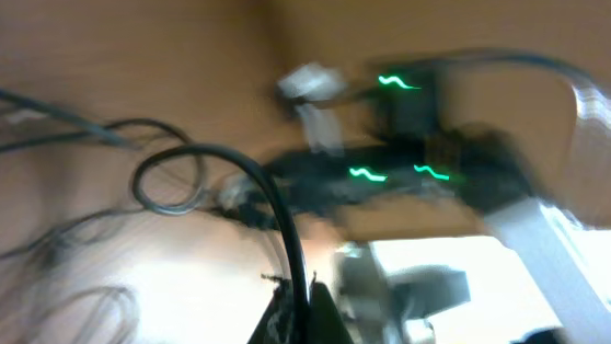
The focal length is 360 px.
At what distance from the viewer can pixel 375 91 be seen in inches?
12.10

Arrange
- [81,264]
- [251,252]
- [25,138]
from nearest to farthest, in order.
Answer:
[25,138] < [81,264] < [251,252]

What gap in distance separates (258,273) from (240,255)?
61mm

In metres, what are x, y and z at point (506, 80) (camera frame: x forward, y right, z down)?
(0.743, 0.425, -0.193)

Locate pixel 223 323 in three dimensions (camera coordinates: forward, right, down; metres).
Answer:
(0.502, -0.116, 0.215)

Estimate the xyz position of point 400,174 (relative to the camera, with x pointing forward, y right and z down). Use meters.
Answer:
(0.318, 0.085, 0.003)

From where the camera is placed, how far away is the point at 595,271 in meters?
0.313

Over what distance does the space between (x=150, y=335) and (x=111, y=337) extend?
0.159 ft

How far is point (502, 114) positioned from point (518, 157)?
0.558 metres

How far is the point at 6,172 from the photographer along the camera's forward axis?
0.963 ft

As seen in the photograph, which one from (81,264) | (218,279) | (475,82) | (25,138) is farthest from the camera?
(475,82)

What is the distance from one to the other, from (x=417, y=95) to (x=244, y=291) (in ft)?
1.337

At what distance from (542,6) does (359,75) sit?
0.381 metres

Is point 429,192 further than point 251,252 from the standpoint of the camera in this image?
No

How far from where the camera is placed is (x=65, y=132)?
0.343 metres

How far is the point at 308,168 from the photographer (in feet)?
0.971

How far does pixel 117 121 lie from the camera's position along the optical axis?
0.400 meters

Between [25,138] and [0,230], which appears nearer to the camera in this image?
[0,230]

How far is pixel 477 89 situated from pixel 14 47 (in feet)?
2.562

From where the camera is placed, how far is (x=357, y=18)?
0.805m

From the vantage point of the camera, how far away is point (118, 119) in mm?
400

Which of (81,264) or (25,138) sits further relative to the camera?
(81,264)

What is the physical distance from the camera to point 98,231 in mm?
357
